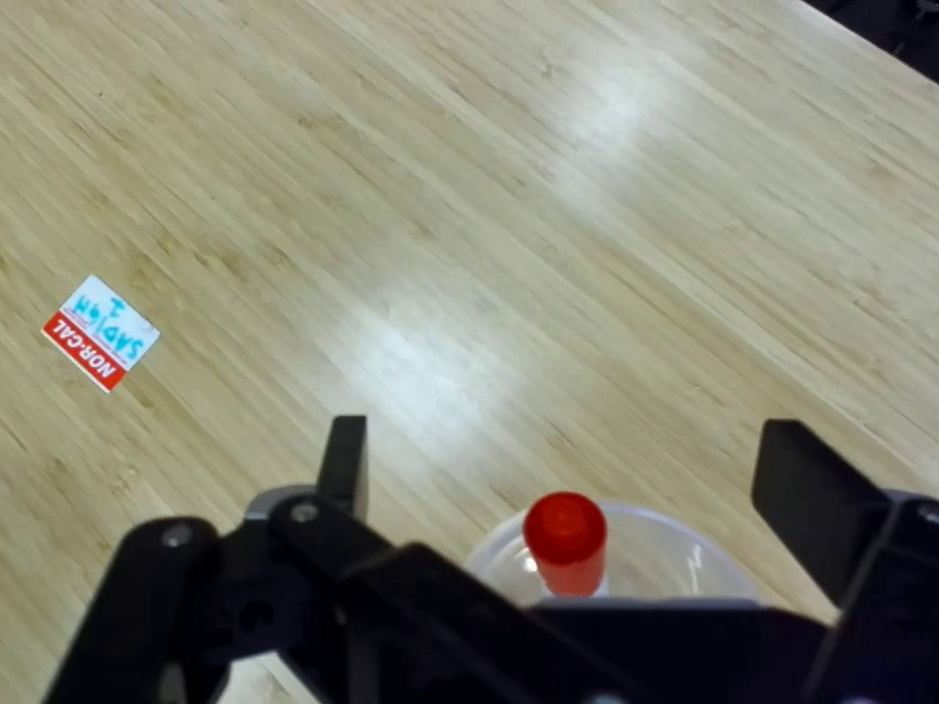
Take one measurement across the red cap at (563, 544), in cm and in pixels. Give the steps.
Actual span ~ 1.7 cm
Opposite edges: (526, 544), (604, 544)
Span in the image = 604 - 526 = 78 px
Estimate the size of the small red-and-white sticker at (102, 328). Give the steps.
Actual span ~ 3.7 cm
Opposite edges: (74, 361), (126, 303)
Span in the image = sqrt((126 - 74)**2 + (361 - 303)**2) = 78 px
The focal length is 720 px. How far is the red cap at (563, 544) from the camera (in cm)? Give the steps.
Distance from the camera = focal length * actual span / span in the image = 720 * 1.7 / 78 = 15.7 cm
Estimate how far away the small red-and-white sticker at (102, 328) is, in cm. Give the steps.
Distance from the camera = focal length * actual span / span in the image = 720 * 3.7 / 78 = 34.2 cm
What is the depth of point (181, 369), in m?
0.336
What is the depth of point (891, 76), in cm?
32.9
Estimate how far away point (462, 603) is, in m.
0.087
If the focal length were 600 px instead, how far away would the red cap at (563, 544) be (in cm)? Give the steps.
Distance from the camera = focal length * actual span / span in the image = 600 * 1.7 / 78 = 13.1 cm
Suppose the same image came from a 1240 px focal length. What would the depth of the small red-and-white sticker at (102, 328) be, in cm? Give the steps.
Distance from the camera = focal length * actual span / span in the image = 1240 * 3.7 / 78 = 58.8 cm
